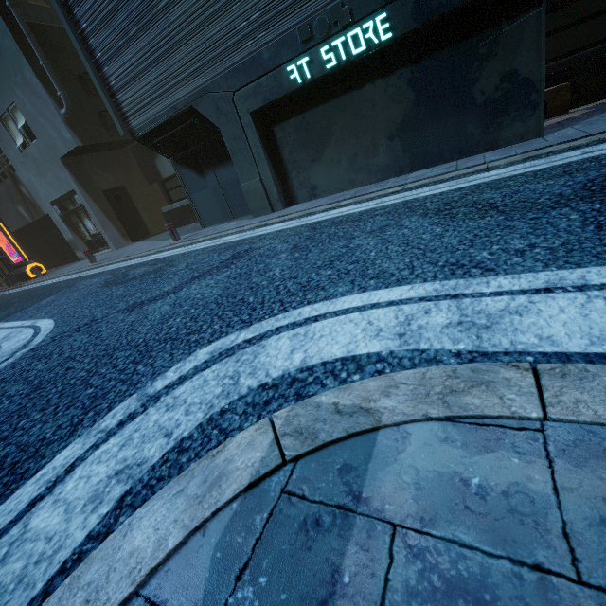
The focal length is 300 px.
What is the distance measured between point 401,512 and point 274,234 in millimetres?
4977

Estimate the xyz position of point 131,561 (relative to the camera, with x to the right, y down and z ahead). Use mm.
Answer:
(-604, 906, 1064)

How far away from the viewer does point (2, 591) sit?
3.80 feet

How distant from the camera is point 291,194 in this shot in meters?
7.48

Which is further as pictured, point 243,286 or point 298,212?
point 298,212

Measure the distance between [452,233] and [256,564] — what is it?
2.81 metres

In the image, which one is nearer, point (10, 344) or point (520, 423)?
point (520, 423)

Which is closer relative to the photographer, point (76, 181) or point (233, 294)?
point (233, 294)

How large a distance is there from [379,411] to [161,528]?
3.11 ft

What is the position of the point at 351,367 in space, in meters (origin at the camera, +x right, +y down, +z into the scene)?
(0.27, 0.35, 1.66)

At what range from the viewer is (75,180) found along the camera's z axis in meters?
12.6

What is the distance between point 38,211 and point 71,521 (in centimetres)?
1887

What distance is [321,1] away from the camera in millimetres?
5141

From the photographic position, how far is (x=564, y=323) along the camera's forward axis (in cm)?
141

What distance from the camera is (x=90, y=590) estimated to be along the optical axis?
1021 mm

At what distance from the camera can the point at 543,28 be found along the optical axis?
175 inches

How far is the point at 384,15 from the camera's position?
4871 mm

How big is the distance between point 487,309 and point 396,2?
5.70m

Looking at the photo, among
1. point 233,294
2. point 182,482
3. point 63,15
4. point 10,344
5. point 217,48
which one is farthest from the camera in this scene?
point 63,15

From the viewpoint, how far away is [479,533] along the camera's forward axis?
84 cm

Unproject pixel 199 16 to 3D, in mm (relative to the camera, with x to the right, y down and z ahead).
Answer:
(-2065, -5705, 6035)

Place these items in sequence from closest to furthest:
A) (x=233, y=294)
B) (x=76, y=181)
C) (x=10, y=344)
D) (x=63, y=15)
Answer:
(x=233, y=294), (x=10, y=344), (x=63, y=15), (x=76, y=181)

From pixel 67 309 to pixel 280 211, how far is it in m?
4.83
